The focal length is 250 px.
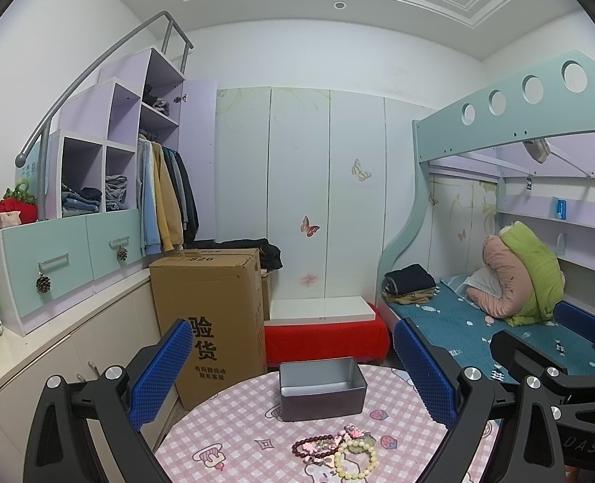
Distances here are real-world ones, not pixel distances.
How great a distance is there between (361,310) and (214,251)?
945 millimetres

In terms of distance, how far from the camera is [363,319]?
143.4 centimetres

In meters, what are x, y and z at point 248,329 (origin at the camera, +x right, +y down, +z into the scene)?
(-0.202, 0.364, 0.983)

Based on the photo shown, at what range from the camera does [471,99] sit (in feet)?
2.878

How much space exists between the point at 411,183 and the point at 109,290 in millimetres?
1867

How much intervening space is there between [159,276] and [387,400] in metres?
0.931

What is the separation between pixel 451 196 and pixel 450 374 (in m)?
1.978

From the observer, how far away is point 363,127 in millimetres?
1564

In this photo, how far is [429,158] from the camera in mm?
1430

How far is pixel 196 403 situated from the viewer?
1.028 metres

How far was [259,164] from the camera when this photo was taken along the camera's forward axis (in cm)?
157.9

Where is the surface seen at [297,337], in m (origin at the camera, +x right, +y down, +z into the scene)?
(-0.002, 0.551, 1.374)

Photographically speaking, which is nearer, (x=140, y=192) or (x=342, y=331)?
(x=140, y=192)

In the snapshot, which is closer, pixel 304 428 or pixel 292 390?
pixel 304 428

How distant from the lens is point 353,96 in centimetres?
152.7

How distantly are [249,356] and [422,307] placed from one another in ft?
3.487

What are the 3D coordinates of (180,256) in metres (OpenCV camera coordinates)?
(-0.540, 0.067, 1.069)

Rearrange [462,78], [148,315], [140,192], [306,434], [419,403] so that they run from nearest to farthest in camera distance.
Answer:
1. [306,434]
2. [419,403]
3. [148,315]
4. [140,192]
5. [462,78]

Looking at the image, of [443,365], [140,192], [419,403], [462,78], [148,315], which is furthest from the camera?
[462,78]

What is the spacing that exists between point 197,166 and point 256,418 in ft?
4.896

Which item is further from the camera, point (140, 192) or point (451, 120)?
point (451, 120)

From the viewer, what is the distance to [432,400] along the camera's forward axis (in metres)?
0.066

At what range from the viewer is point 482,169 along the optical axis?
157.8 cm
